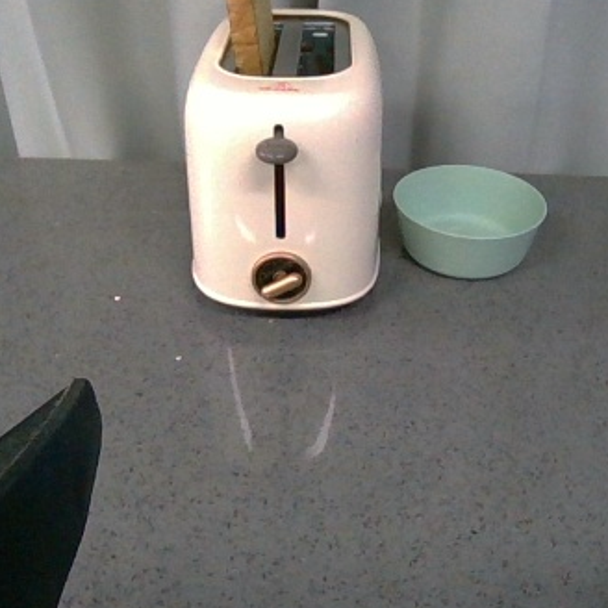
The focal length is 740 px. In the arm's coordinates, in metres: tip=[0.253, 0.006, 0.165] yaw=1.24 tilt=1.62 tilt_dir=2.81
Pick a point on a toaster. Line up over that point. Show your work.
Toaster: pixel (282, 147)
Going straight down, the gripper lands: below the picture
Error right in the picture ≈ -0.026 m
Error up in the picture ≈ 0.329 m
Picture right, in the arm's axes = (cos(yaw), sin(yaw)) = (cos(1.24), sin(1.24)) = (0.325, 0.946)
Picture up, in the arm's axes = (-sin(yaw), cos(yaw)) = (-0.946, 0.325)
Move = error right × picture right + error up × picture up = -0.026 × (0.325, 0.946) + 0.329 × (-0.946, 0.325) = (-0.320, 0.082) m
Goal = tip + move = (0.253, 0.006) + (-0.320, 0.082) = (-0.067, 0.088) m
Length of the move = √((-0.320)² + 0.082²) = 0.330 m
Lined up already (within 0.02 m)? 0.330 ≥ 0.02, so no
